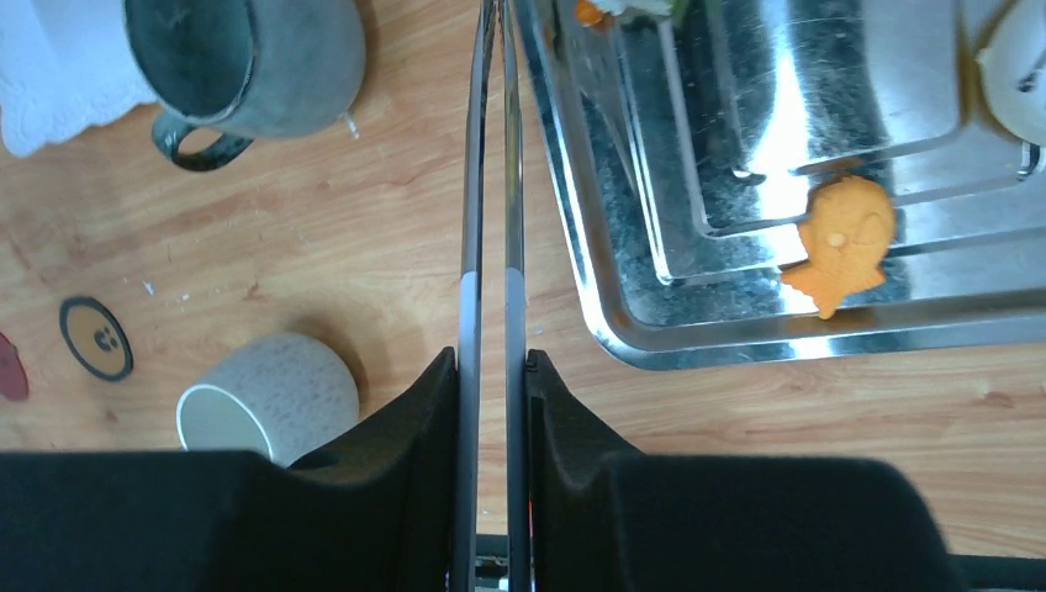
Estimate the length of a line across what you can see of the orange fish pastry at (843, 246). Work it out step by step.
True size ≈ 6.4 cm
Opposite edges: (820, 316), (866, 179)
Size in the image = √((866 − 820)² + (316 − 179)²) = 145 px
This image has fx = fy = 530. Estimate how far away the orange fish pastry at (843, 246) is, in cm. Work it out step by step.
Distance = focal length × true size / size in the image = 530 × 6.4 / 145 = 23.4 cm
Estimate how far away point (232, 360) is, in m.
0.323
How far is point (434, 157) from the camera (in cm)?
30.5
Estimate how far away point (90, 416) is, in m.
0.526
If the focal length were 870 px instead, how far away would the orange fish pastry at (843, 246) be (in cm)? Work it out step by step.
Distance = focal length × true size / size in the image = 870 × 6.4 / 145 = 38.4 cm
